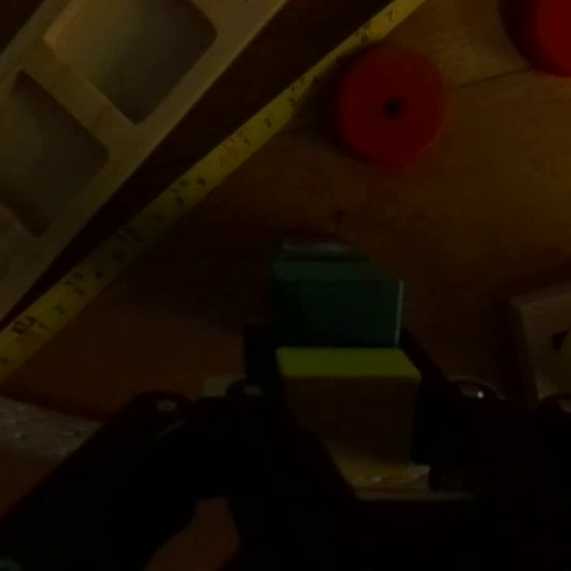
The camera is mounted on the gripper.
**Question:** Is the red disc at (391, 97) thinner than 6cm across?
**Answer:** yes

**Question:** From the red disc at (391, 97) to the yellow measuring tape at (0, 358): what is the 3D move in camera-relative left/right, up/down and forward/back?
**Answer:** left by 13.8cm, then down by 8.8cm, then forward by 2.8cm

